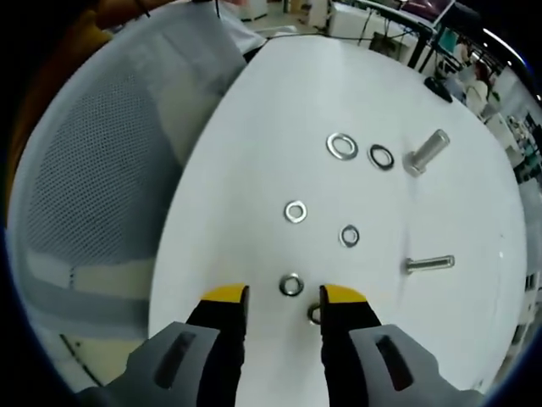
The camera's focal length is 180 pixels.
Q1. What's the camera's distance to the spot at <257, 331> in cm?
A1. 12.1

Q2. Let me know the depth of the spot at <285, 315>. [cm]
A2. 12.6

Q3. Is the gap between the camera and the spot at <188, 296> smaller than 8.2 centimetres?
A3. no

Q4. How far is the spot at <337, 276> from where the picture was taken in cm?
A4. 13.5

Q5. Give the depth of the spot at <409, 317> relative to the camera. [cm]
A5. 11.8

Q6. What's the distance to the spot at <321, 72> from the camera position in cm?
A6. 23.1

